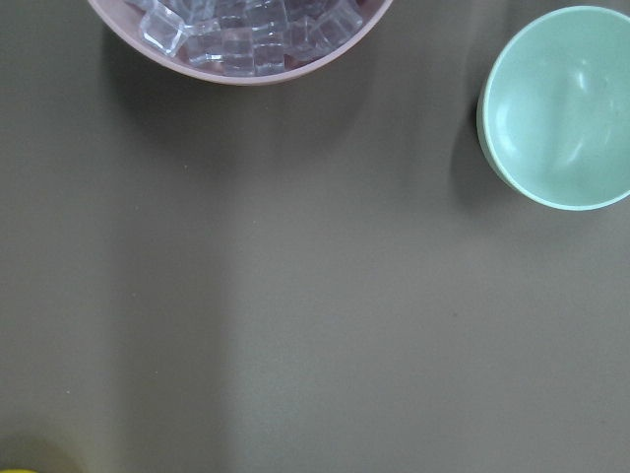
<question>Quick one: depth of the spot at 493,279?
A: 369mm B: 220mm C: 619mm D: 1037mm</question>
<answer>A: 369mm</answer>
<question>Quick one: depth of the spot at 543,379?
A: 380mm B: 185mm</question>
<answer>A: 380mm</answer>
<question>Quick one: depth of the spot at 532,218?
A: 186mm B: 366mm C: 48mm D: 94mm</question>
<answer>B: 366mm</answer>
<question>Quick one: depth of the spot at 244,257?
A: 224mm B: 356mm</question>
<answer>B: 356mm</answer>
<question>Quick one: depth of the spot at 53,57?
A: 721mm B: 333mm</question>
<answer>B: 333mm</answer>
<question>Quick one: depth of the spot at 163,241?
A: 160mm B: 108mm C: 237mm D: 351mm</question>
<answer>D: 351mm</answer>
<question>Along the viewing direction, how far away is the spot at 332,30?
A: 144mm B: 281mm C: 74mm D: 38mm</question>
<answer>B: 281mm</answer>
